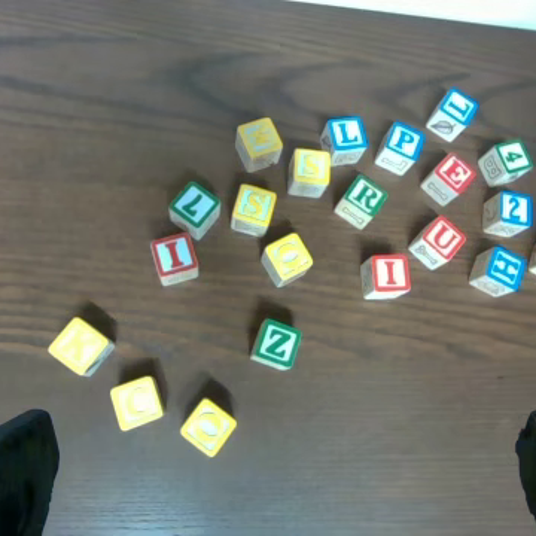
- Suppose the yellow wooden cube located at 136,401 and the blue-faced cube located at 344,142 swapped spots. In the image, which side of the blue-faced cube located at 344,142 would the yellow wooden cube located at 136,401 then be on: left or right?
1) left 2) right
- 2) right
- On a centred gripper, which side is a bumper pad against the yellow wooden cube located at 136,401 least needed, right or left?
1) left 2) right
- 2) right
